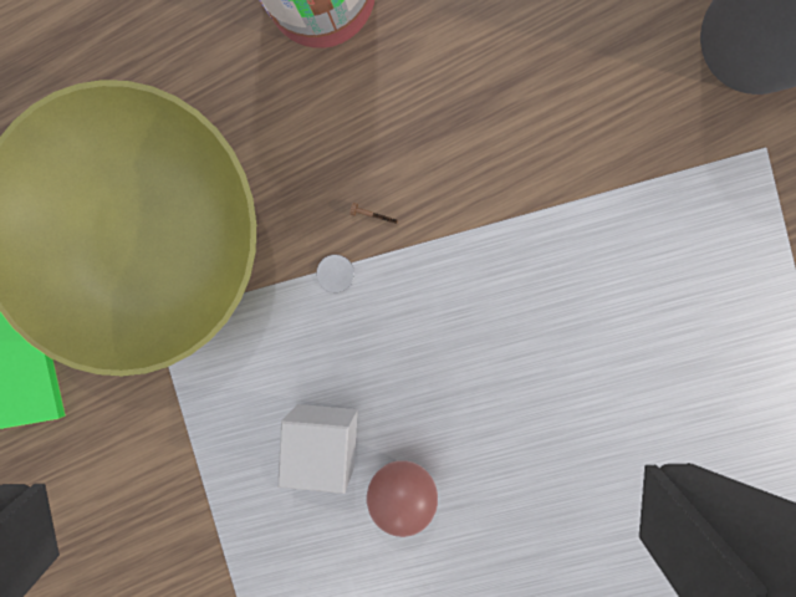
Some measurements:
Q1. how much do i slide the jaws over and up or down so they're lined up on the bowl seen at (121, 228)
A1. left: 152 mm, up: 26 mm

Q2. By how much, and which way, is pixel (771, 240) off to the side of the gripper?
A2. right: 216 mm

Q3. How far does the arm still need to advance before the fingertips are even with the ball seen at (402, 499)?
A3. about 165 mm

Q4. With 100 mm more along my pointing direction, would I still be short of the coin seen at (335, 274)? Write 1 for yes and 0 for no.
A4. 1

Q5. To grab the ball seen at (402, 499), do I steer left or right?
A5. right

